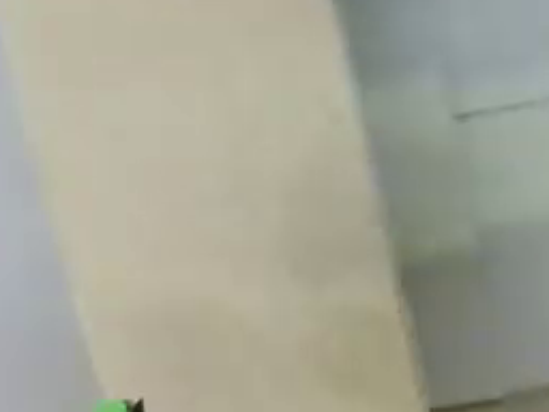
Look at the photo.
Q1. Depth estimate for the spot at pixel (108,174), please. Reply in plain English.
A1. 21.3 centimeters.

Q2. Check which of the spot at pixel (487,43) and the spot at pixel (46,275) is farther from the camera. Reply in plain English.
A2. My answer is the spot at pixel (46,275).

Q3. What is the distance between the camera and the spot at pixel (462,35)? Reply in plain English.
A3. Approximately 29.9 centimeters.

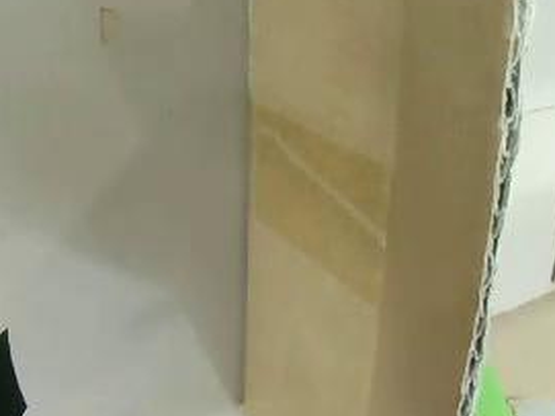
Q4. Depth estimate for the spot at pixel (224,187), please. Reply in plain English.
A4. 30.1 centimeters.

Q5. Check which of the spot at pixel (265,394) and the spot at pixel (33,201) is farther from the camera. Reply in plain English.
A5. My answer is the spot at pixel (265,394).

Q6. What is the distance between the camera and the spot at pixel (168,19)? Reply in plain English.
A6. Approximately 26.3 centimeters.

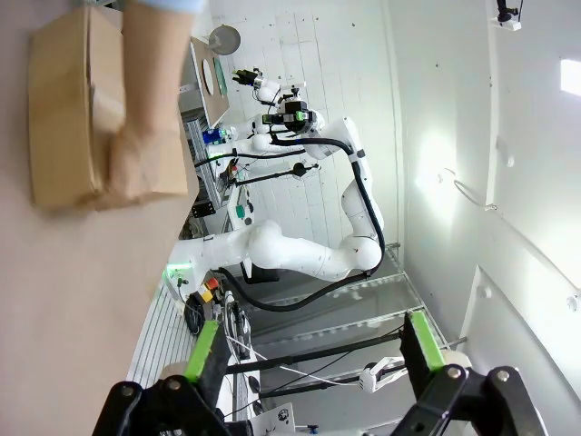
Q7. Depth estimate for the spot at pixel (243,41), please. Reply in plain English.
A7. 274.0 centimeters.

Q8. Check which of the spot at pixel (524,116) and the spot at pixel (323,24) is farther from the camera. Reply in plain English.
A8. My answer is the spot at pixel (323,24).

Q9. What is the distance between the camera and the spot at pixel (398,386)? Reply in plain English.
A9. Approximately 299.5 centimeters.

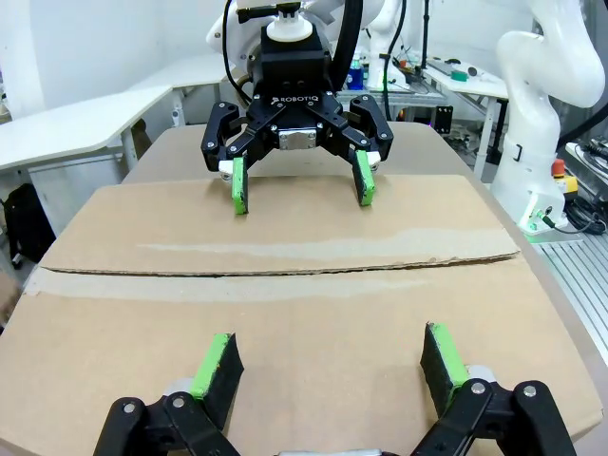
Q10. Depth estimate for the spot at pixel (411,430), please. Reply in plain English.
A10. 12.9 centimeters.

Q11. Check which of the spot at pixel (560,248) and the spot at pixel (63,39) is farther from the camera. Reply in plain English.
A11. My answer is the spot at pixel (63,39).

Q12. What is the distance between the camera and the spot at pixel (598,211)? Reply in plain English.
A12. Approximately 66.7 centimeters.

